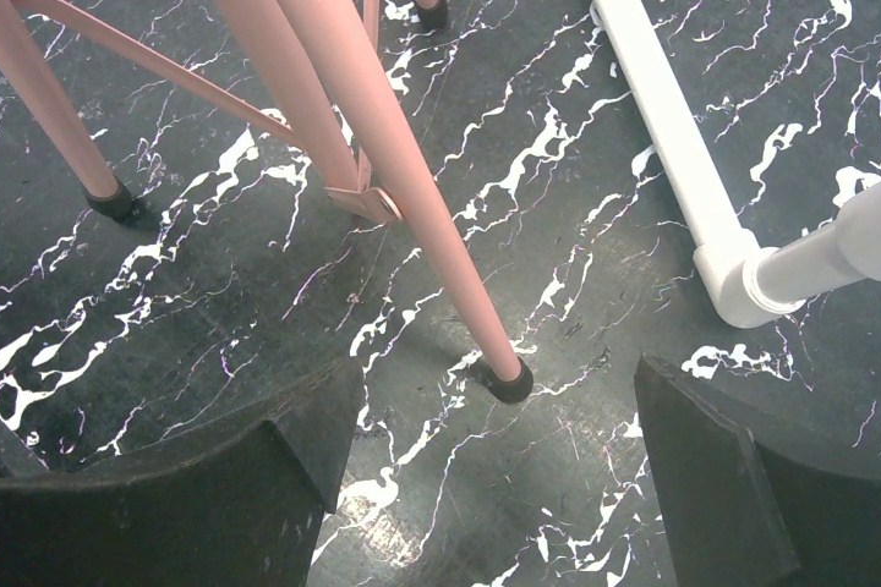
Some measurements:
[INFO] the pink tripod leg at (12, 49) along-axis distance ahead of gripper: 4.1 in
[INFO] the pink tripod leg at (12, 49) left or right of hand: Left
